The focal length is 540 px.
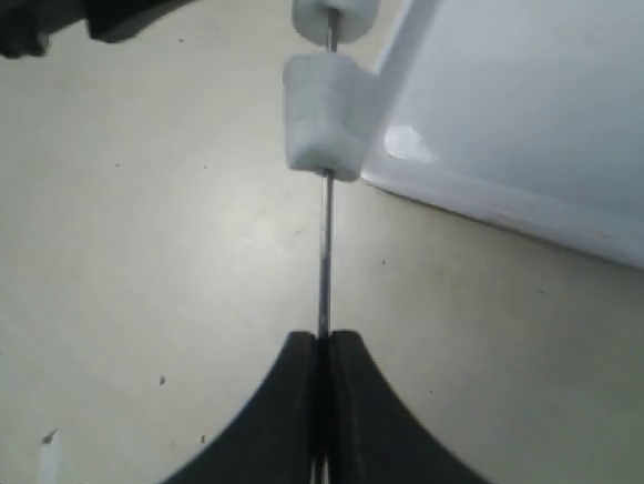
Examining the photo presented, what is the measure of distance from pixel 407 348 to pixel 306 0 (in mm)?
174

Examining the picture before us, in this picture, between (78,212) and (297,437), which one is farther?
(78,212)

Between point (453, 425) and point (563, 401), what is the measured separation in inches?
1.76

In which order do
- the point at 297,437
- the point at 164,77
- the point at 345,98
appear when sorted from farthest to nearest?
1. the point at 164,77
2. the point at 345,98
3. the point at 297,437

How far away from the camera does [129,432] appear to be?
325mm

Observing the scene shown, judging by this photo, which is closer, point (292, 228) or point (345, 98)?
point (345, 98)

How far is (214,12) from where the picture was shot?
40.4cm

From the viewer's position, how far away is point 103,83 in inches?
17.92

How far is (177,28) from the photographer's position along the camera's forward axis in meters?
0.423

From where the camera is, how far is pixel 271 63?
35.6 centimetres

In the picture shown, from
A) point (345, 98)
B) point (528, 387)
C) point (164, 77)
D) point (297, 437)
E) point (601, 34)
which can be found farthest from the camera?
point (164, 77)

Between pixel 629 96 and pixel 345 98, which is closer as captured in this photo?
pixel 345 98

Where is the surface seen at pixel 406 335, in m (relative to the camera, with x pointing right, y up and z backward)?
(0.039, -0.043, -0.253)

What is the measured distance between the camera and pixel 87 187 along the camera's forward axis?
42.4 cm

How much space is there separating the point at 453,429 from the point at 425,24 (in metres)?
0.205

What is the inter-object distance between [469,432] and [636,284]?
0.287ft

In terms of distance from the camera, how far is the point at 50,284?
0.409m

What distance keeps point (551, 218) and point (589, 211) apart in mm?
14

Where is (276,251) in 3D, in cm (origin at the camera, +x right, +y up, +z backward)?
(-2.6, -0.5, -30.7)

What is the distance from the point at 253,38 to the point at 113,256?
0.179m

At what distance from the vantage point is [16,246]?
17.74 inches

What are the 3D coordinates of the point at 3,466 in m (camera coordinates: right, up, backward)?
(-0.211, -0.149, -0.372)

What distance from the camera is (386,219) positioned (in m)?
0.276
